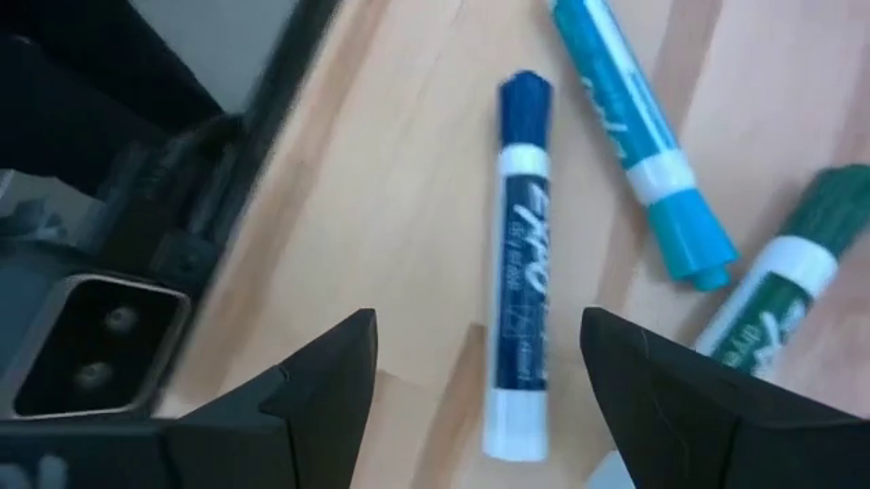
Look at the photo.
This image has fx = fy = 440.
Q: Toward the dark blue Expo marker located at (524,258): must the green marker located at (787,265) shift left or right in the frame?
A: left
Q: Could you check if the light blue marker located at (639,129) is to the left or right of the green marker located at (787,265) in this image?
A: left
Q: Answer down or up: on screen, which way is the dark blue Expo marker located at (524,258) from the light blue marker located at (639,129)?
A: down
